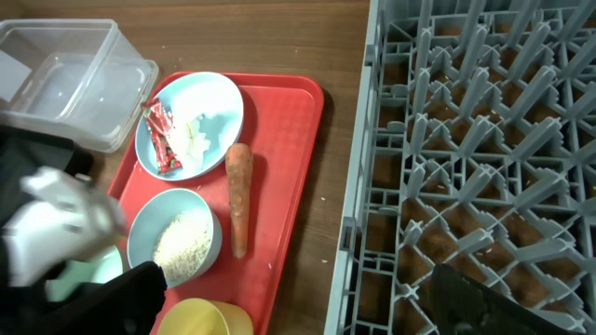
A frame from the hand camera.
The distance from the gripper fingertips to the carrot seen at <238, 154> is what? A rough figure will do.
0.31 m
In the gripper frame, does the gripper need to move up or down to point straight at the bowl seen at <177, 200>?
down
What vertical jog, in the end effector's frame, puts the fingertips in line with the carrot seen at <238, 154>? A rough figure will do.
down: 0.08 m
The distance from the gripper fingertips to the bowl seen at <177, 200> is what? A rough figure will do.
0.33 m
